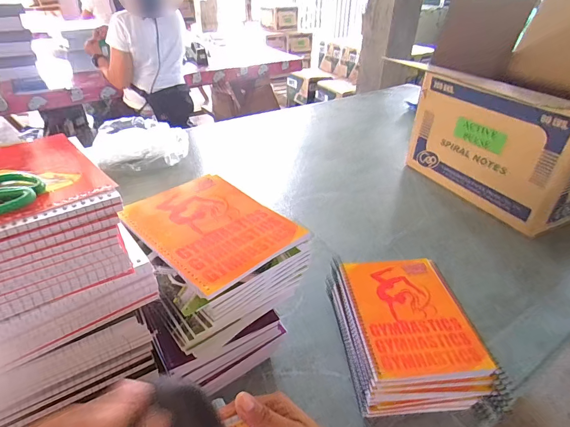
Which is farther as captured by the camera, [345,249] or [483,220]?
[483,220]

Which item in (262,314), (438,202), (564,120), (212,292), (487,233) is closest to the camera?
(212,292)

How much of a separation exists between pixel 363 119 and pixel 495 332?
1.183 metres

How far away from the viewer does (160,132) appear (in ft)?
3.857

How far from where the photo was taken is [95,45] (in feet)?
6.242

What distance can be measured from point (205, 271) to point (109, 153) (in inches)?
33.65

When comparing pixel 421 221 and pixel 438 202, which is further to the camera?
pixel 438 202

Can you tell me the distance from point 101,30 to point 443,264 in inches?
80.19

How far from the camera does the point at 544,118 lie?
708mm

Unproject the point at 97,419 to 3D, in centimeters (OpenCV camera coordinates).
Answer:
(-10.3, 11.3, 19.2)

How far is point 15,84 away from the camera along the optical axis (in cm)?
196.1

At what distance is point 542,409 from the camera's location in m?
1.316

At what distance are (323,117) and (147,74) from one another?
88.2cm

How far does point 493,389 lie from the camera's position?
1.409 ft

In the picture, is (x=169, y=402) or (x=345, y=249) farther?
(x=345, y=249)

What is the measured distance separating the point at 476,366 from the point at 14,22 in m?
2.528

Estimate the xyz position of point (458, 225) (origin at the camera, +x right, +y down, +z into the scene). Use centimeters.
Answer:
(40.4, 2.8, 81.6)

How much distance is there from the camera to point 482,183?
2.852 ft

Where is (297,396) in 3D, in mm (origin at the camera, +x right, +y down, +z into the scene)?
(18, 257, 491)

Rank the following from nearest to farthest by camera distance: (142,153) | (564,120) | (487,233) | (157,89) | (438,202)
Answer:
(564,120) → (487,233) → (438,202) → (142,153) → (157,89)

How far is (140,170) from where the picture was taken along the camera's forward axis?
104.4cm

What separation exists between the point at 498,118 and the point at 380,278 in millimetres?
498

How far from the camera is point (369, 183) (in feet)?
3.491
